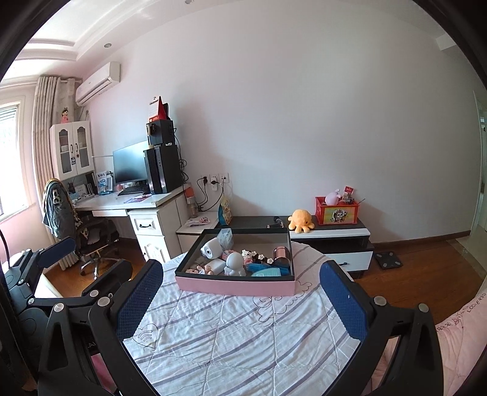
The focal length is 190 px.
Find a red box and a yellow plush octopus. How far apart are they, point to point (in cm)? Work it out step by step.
Red box: pixel (336, 213), depth ≈ 129.0 cm
Yellow plush octopus: pixel (300, 219), depth ≈ 128.2 cm
Difference in the image plane ≈ 31.0 cm
Depth difference = 129.0 - 128.2 = 0.8 cm
Straight-line distance = √(difference in the image plane² + depth difference²) = √(31.0² + 0.8²) = 31.0 cm
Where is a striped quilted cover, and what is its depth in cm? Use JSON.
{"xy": [230, 338], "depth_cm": 29.0}
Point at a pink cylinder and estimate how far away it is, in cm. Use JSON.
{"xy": [281, 254], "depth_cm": 46.6}
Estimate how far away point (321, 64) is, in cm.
110.7
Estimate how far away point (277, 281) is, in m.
0.371
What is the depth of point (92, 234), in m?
1.423
